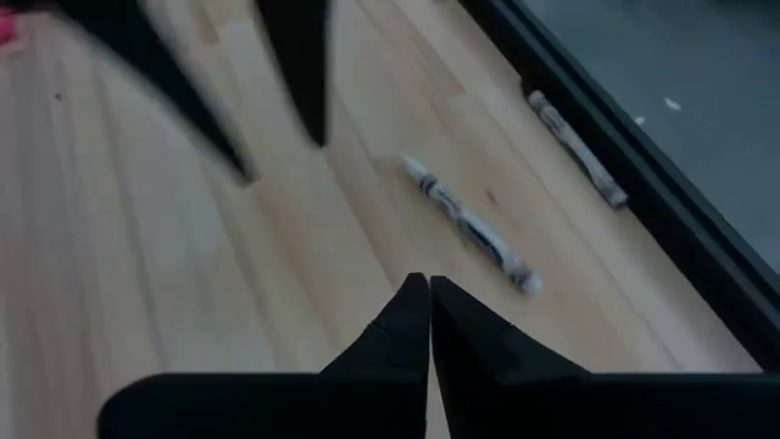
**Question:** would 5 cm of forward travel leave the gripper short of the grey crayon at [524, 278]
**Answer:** yes

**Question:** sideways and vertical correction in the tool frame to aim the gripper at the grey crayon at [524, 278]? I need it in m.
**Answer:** 0.05 m to the right, 0.03 m down

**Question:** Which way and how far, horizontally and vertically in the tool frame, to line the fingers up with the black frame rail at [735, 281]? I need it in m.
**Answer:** 0.14 m to the right, 0.03 m down

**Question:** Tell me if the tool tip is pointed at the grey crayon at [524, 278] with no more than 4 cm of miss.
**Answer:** no

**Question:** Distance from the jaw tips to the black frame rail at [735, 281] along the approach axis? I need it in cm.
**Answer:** around 5 cm

